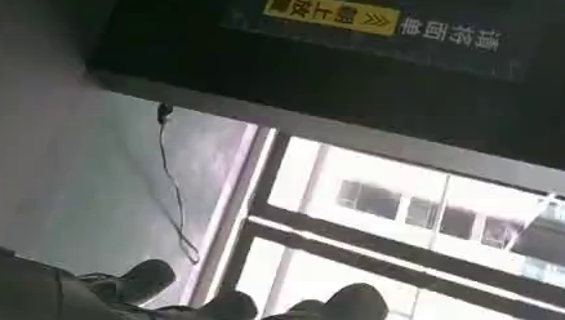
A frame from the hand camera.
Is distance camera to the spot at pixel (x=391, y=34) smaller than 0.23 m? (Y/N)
N.
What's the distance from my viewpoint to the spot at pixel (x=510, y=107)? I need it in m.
Roughly 0.327 m.
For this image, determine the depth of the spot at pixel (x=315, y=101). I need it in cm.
Roughly 35.2 cm.
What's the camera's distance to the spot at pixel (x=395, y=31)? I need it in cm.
Roughly 35.8 cm.
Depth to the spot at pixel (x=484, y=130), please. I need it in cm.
Roughly 32.5 cm.
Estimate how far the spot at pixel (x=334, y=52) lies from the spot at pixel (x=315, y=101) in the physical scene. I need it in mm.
Roughly 36 mm.
